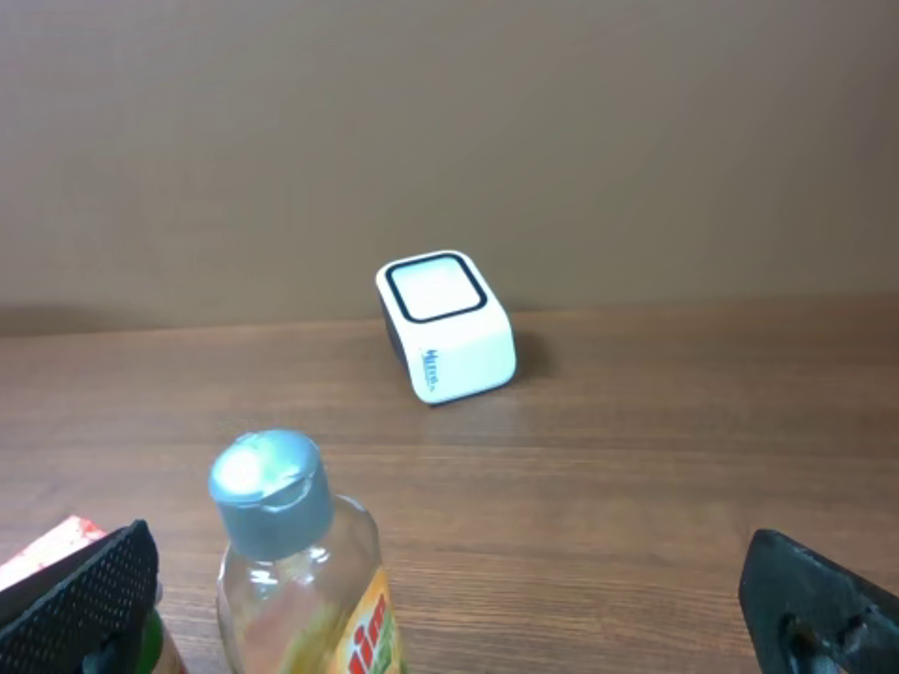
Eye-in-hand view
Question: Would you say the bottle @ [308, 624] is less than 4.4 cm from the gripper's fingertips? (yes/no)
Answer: no

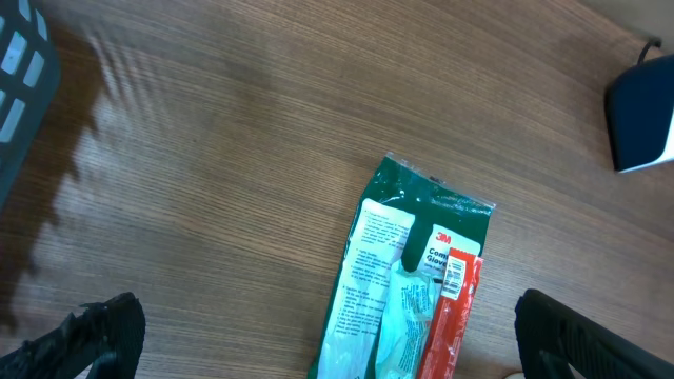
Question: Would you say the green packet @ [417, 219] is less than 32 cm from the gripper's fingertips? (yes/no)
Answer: yes

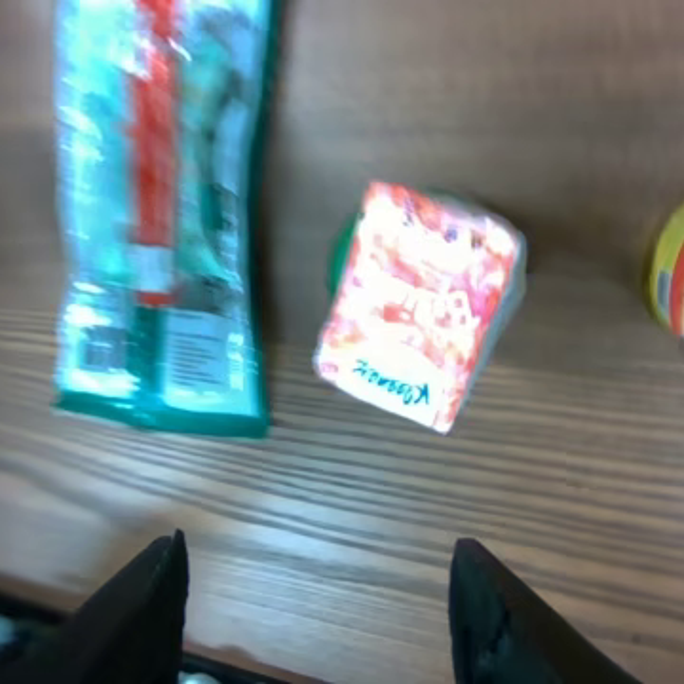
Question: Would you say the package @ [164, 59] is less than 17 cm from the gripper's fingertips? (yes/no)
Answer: no

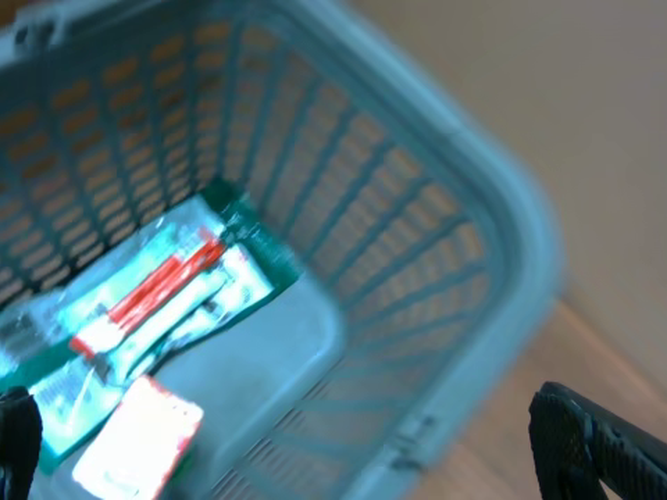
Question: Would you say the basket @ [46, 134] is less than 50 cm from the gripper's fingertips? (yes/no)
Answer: yes

